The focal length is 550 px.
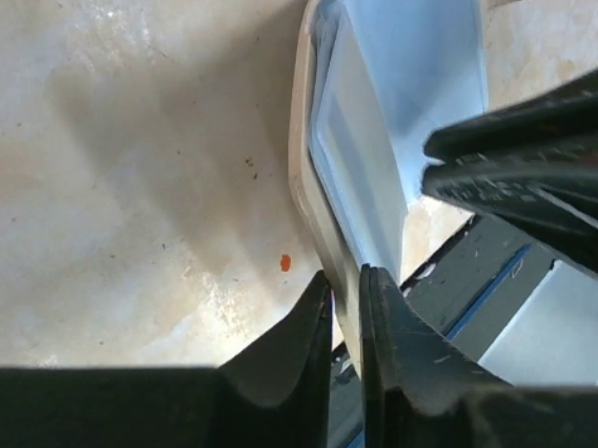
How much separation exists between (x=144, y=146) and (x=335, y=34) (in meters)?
0.067

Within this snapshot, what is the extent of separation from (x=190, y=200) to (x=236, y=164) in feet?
0.059

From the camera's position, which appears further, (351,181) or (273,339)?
(351,181)

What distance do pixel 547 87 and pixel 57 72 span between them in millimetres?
272

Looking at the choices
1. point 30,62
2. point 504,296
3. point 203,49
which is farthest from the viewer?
point 504,296

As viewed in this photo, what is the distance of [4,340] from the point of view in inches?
5.47

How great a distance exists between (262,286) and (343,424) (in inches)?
4.41

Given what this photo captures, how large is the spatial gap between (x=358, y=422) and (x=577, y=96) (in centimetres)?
19.2

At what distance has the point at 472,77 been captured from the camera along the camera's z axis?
22.7cm

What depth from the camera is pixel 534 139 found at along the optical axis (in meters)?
0.182

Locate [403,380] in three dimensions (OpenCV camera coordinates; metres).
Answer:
(0.015, 0.022, 0.077)

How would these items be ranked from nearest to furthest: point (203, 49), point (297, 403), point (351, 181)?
point (297, 403) < point (203, 49) < point (351, 181)

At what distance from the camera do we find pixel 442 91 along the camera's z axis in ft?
0.708

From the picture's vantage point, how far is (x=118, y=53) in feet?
0.433

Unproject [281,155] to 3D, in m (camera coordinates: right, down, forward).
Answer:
(-0.005, -0.022, 0.179)

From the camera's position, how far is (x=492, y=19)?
0.239 metres

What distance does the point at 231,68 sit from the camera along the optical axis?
6.08 inches

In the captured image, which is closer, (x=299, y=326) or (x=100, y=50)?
(x=299, y=326)

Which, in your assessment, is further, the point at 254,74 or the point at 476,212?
the point at 476,212

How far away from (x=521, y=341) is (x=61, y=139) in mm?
389

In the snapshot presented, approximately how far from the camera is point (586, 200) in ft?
0.574

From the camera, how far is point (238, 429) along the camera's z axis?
0.141 ft

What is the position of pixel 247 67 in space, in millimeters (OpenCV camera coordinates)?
(-15, -45, 158)
